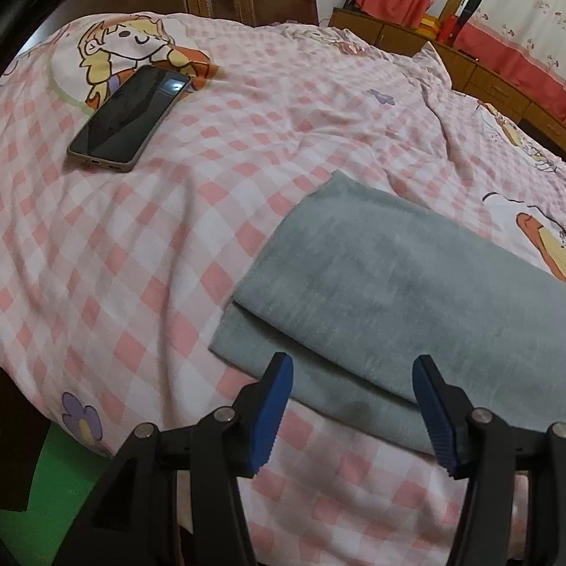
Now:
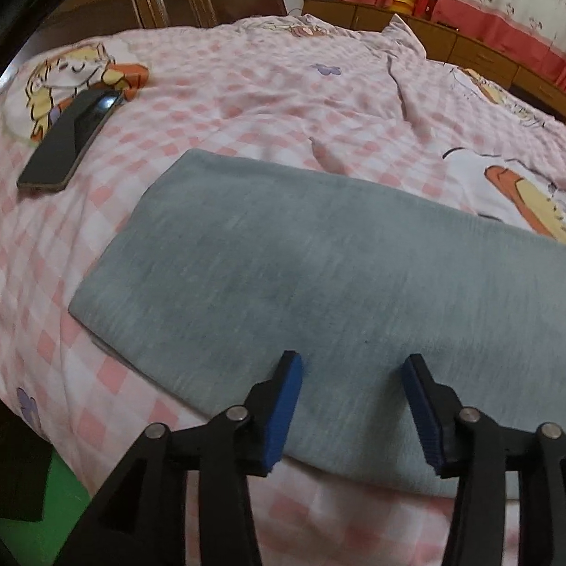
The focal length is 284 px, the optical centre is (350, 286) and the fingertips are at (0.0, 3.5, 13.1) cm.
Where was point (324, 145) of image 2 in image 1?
[403, 182]
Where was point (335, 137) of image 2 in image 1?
[402, 172]
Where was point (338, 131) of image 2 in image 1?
[400, 165]
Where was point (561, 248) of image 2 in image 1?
out of view
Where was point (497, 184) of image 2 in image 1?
[525, 230]
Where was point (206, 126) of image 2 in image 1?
[285, 137]
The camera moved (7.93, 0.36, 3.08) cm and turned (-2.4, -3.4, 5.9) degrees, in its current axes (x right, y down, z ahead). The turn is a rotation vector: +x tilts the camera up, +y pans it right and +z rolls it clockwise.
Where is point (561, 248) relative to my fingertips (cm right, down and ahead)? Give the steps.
Match in image 1: out of view, so can't triangulate
Depth ≈ 19.3 cm
Right of the camera ≈ 18.1 cm
Down from the camera ≈ -3.3 cm
Offset = (right, down, depth) − fingertips = (18.1, -3.3, 19.3) − (0.0, 3.5, 13.1) = (18.1, -6.8, 6.2) cm
Would the fingertips close on that exact spot? no
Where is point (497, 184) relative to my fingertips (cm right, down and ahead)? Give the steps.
Match in image 1: (525, 230)
Lens distortion: too large to triangulate
Depth ≈ 27.3 cm
Right of the camera ≈ 16.5 cm
Down from the camera ≈ -11.5 cm
Offset = (right, down, depth) − fingertips = (16.5, -11.5, 27.3) − (0.0, 3.5, 13.1) = (16.5, -15.0, 14.2) cm
Would the fingertips close on that exact spot? no
